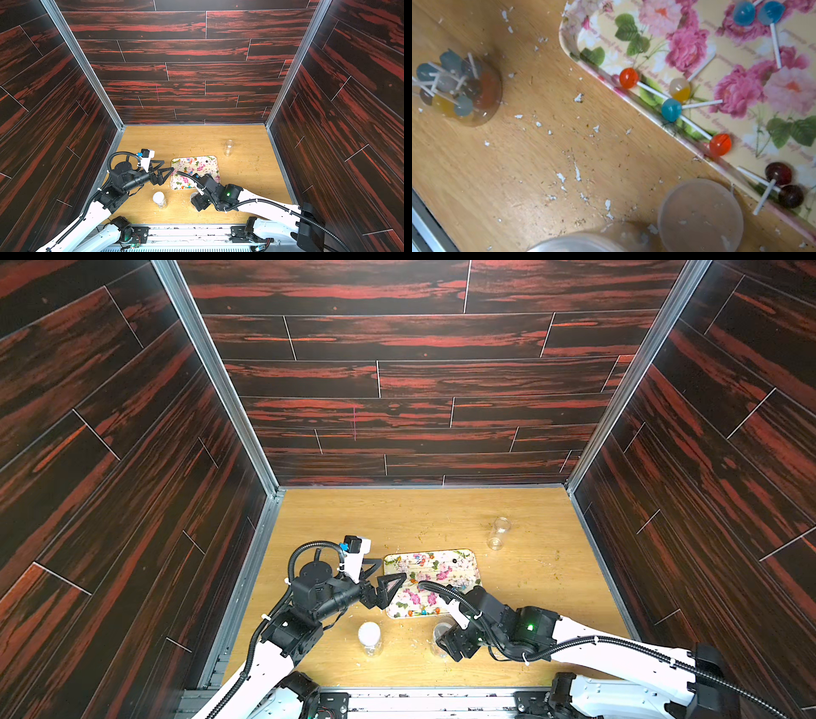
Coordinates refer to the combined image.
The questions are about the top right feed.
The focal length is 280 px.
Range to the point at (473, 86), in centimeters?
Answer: around 21.6 centimeters
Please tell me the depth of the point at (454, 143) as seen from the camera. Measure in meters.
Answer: around 0.238 meters
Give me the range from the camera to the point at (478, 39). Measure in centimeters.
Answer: around 26.0 centimeters
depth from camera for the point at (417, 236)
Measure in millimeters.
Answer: around 223 millimeters
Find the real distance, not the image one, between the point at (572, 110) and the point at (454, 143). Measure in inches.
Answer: around 4.3 inches
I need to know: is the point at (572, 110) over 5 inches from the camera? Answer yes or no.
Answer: yes
